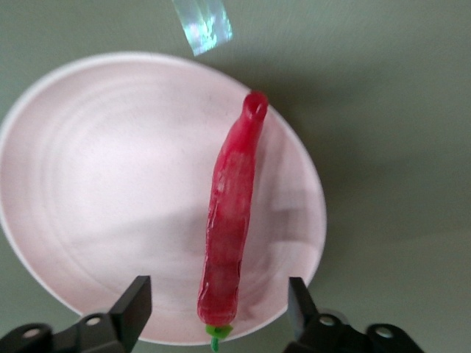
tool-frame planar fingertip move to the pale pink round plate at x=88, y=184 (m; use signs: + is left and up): [+0.085, +0.058]
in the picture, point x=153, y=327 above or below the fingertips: below
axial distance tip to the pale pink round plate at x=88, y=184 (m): 0.021
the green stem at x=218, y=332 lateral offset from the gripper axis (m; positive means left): +0.003
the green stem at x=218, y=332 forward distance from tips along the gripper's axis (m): 0.027
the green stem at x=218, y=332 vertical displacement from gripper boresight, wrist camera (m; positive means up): -0.045
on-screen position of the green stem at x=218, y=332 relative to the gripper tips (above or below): below
